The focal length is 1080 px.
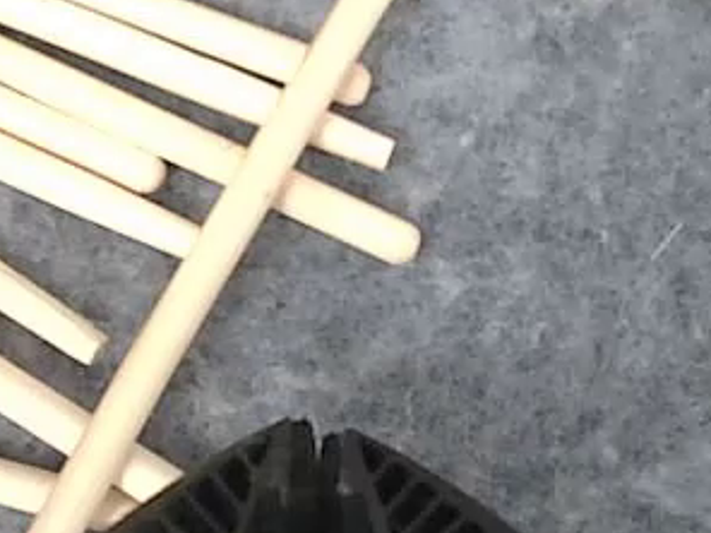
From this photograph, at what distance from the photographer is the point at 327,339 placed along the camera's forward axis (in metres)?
0.14

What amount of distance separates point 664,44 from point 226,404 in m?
0.07

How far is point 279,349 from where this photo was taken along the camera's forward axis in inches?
5.42

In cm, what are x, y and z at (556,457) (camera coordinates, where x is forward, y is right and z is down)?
(13.4, 2.5, 2.4)

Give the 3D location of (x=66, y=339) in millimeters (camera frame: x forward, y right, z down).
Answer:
(136, -36, 9)

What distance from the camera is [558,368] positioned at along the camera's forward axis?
135mm

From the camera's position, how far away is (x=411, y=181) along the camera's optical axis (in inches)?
5.48

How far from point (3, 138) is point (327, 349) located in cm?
4.8

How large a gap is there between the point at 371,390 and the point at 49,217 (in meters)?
0.05

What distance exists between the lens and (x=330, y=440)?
0.13m

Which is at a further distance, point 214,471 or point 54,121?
point 54,121

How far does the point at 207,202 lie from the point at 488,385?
4.3 cm

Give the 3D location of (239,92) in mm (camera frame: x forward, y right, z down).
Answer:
(136, -15, -22)

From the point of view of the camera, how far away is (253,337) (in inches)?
5.43

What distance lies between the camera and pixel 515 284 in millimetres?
137

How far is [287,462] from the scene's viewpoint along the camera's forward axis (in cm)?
11.8

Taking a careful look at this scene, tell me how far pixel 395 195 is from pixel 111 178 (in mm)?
36

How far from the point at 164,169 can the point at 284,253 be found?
0.060 ft

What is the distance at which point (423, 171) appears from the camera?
0.14 metres

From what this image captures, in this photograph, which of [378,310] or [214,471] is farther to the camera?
[378,310]
